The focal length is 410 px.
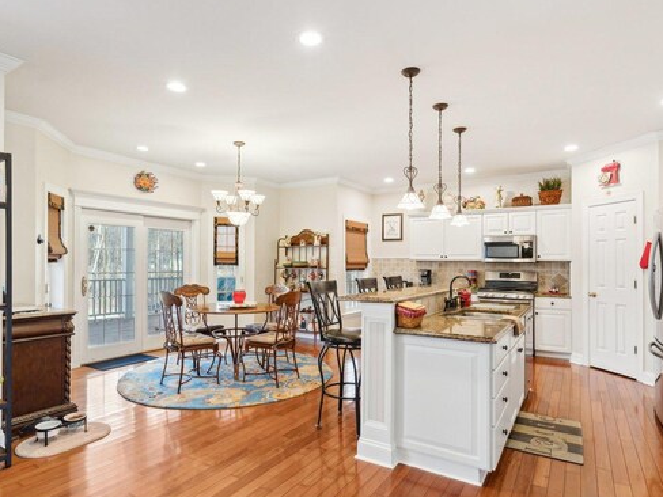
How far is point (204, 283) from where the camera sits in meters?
6.45

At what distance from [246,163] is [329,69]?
10.1 ft

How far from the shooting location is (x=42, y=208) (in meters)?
4.22

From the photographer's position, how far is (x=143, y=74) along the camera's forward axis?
3.07m

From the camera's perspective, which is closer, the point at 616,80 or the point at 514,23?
the point at 514,23

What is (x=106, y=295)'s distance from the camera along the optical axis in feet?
18.0

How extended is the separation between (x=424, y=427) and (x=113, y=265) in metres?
4.75

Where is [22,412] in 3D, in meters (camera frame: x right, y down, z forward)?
(-2.38, 1.26, 3.09)

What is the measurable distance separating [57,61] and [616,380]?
6068 millimetres

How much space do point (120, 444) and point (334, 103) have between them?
321 centimetres

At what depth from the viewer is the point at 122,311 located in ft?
18.6

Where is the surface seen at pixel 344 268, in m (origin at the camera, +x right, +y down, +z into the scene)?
(0.21, 0.33, 6.85)

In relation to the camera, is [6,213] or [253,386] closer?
[6,213]

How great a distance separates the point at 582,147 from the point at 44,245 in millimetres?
6125

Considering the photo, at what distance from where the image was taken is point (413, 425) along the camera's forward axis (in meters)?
2.65

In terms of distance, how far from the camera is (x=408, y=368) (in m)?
2.67

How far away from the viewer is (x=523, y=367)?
363cm

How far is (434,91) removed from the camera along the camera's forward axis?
3419mm

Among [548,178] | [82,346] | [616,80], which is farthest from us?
[548,178]

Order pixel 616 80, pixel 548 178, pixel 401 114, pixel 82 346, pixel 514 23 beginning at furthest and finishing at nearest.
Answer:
pixel 548 178, pixel 82 346, pixel 401 114, pixel 616 80, pixel 514 23

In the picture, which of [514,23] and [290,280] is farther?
[290,280]

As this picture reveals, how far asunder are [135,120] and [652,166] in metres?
5.44

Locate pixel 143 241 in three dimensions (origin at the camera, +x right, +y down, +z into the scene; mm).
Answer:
(-2699, -105, 5834)
